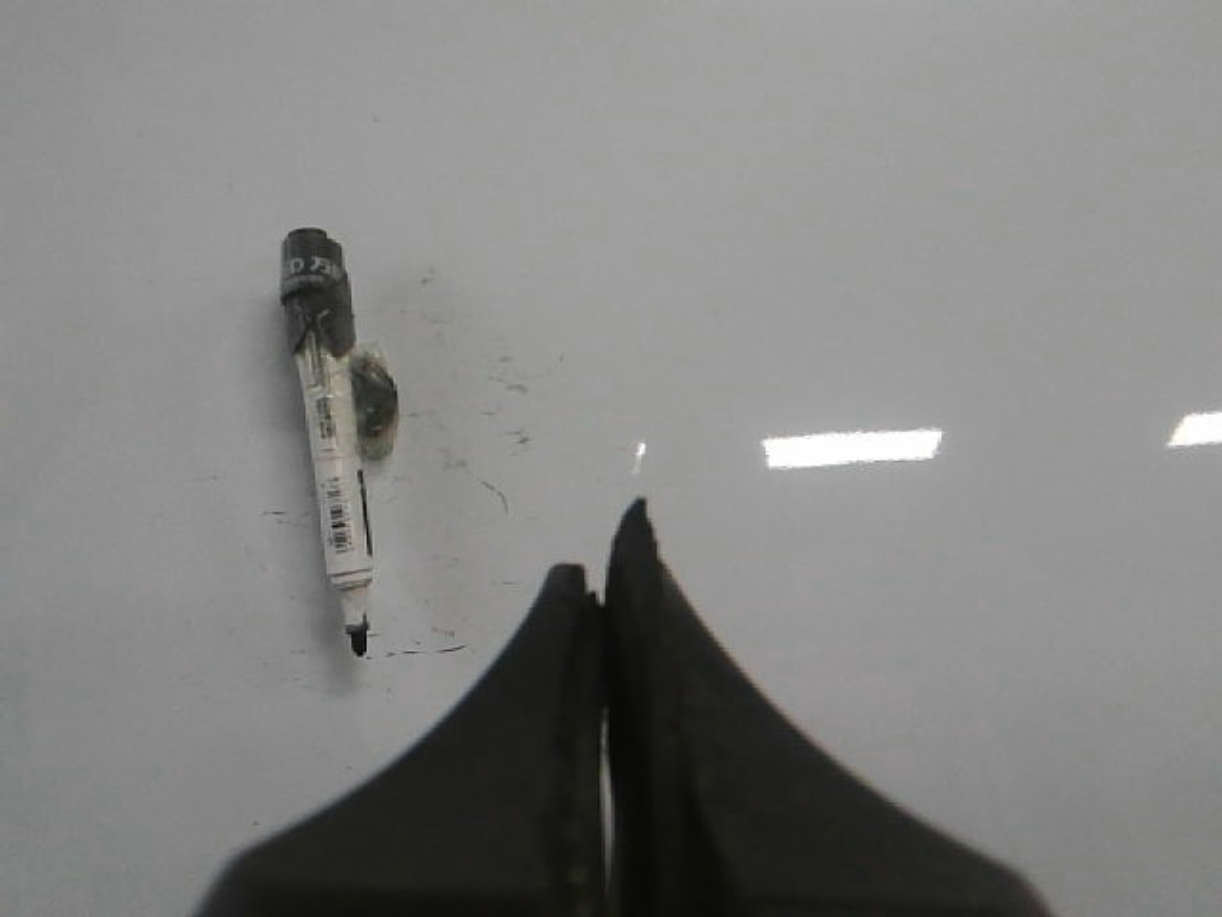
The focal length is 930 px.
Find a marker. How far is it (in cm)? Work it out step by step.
Location: (316, 295)
Opposite edges: (307, 230), (360, 655)
Size in pixels = √((360 − 307)² + (655 − 230)²) = 428 px
Physical size ≈ 13.7 cm
Distance from the camera = focal length × physical size ÷ size in pixels = 930 × 13.7 ÷ 428 = 29.8 cm
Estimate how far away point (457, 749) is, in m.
0.076
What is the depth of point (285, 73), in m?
0.341
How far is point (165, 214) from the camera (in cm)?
33.4
